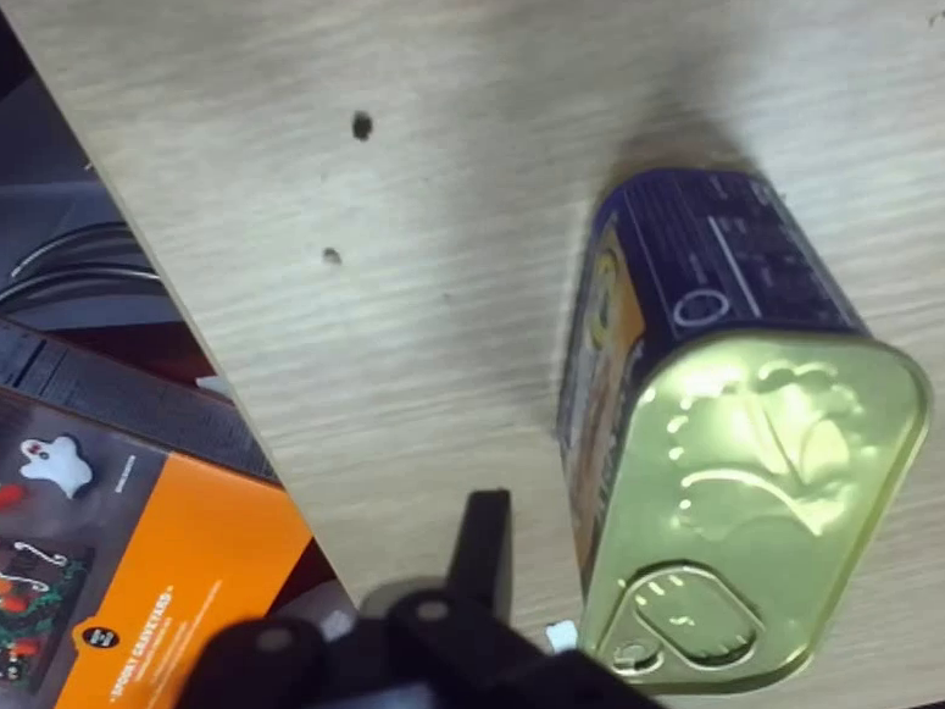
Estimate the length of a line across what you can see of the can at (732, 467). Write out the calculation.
Actual size ≈ 11.0 cm
Edges: (693, 694), (780, 199)
Apparent size = √((780 − 693)² + (694 − 199)²) = 503 px
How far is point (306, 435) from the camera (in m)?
0.242
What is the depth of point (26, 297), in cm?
48.7
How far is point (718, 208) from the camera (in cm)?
18.5
